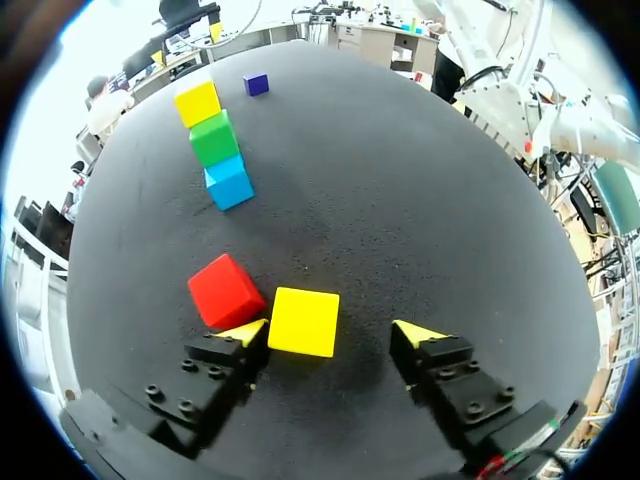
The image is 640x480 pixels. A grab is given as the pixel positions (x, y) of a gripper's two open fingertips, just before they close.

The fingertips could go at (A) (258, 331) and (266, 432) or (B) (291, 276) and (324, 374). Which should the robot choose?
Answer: B

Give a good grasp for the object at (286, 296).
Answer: [[264, 319], [354, 327]]

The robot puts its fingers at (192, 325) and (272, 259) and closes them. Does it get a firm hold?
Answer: Yes

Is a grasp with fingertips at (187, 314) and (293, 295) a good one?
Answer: No

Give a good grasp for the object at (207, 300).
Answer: [[201, 321], [267, 273]]

